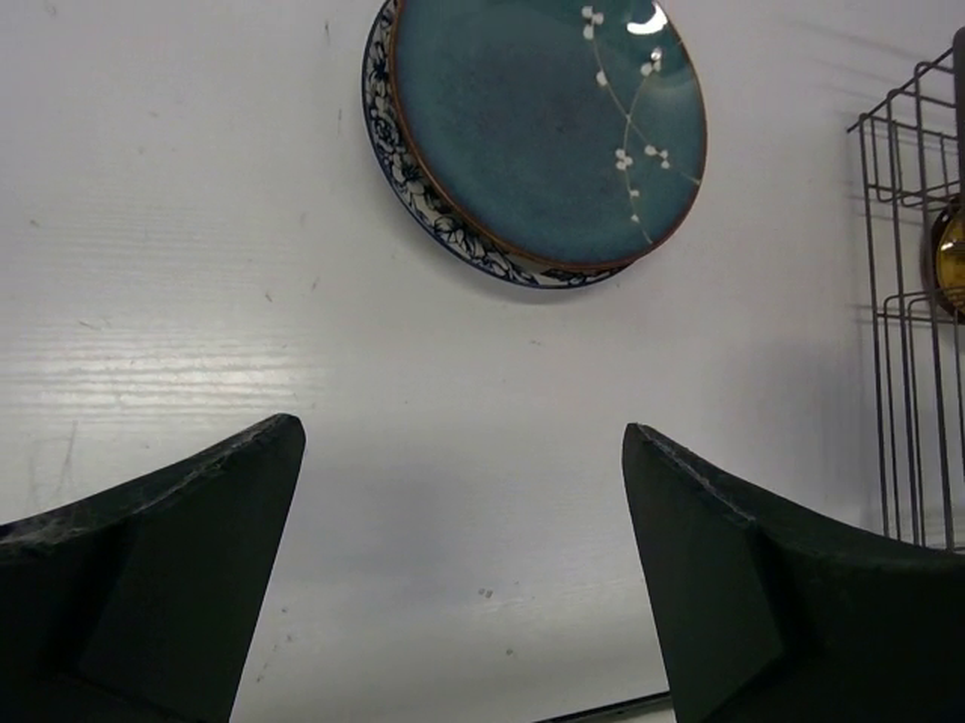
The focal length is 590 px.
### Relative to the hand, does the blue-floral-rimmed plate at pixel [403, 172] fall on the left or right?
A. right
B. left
B

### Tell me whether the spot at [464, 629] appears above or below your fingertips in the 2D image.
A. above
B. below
B

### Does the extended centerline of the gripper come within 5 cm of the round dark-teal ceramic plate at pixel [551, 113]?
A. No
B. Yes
A

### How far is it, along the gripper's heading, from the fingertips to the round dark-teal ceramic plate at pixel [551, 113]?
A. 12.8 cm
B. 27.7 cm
B

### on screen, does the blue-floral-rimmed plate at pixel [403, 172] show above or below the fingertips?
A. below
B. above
B

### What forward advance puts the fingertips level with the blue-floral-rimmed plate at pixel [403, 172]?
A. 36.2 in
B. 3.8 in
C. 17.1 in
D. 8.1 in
D

